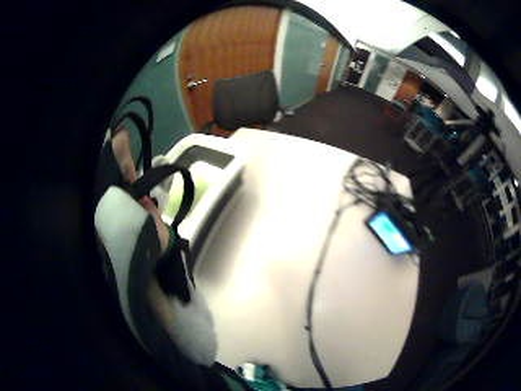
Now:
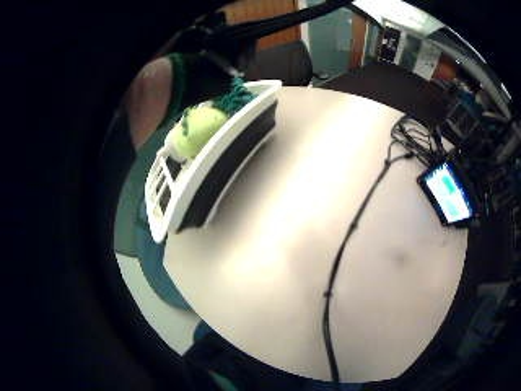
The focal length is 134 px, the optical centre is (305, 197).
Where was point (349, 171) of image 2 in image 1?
[300, 230]
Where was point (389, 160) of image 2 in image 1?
[340, 210]
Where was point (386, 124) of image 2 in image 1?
[339, 173]
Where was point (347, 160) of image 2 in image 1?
[299, 219]
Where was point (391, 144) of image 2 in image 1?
[342, 193]
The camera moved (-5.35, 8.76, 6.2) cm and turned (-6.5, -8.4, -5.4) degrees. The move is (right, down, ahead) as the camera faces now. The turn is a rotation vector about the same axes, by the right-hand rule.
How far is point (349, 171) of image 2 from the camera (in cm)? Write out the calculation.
Same point in image 1: (300, 230)
Lens distortion: small
Without the rotation = (300, 230) rotated by (6.5, 8.4, 5.4) degrees = (317, 215)
Disparity in y = 215 - 171 = 44 px
Pixels from centre = 215 - 197 = 18 px
Depth = (focal length * move down - pixels from centre * move ahead) / disparity = (134 * 8.76 - 18 * 6.2) / 44 = (1173.84 - 111.6) / 44 = 1062.24 / 44 = 24.1 cm
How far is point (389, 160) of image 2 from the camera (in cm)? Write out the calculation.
Same point in image 1: (340, 210)
Lens distortion: too large to triangulate
Depth ~ 23.8 cm
